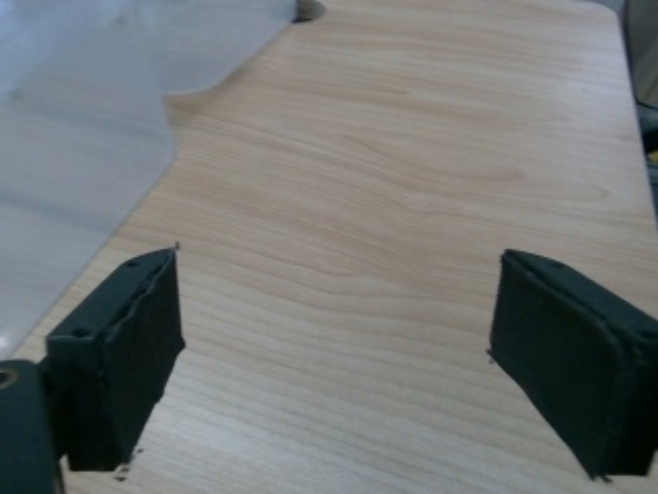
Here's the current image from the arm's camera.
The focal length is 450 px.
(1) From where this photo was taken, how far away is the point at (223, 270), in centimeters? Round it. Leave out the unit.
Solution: 20
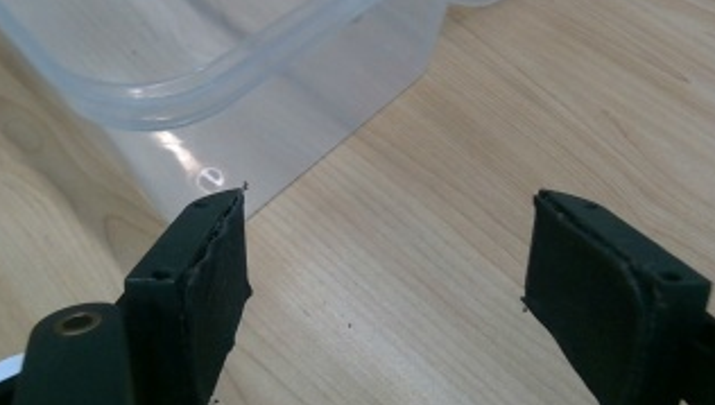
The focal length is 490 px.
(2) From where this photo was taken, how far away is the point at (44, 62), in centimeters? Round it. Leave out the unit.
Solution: 13
